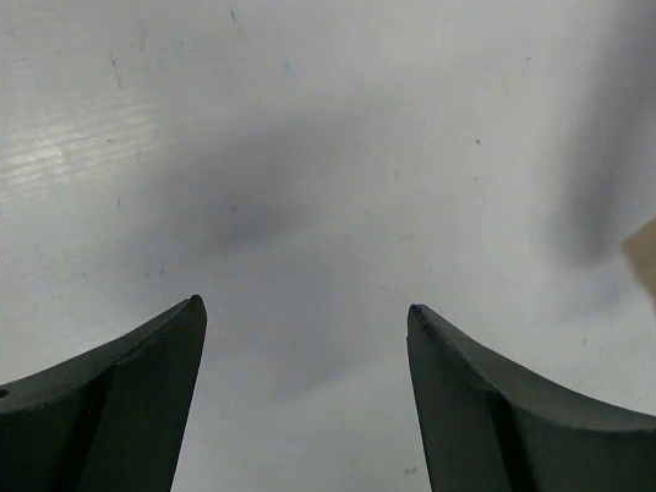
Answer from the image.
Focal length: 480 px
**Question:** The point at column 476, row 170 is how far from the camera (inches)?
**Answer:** Roughly 12.2 inches.

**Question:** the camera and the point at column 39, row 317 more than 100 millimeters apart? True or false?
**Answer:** True

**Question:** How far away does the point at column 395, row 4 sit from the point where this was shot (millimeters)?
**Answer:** Depth: 276 millimeters.

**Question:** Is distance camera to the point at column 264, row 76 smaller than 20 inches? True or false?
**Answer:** True

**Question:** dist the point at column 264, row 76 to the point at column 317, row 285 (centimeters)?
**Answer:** It's about 12.0 centimeters.

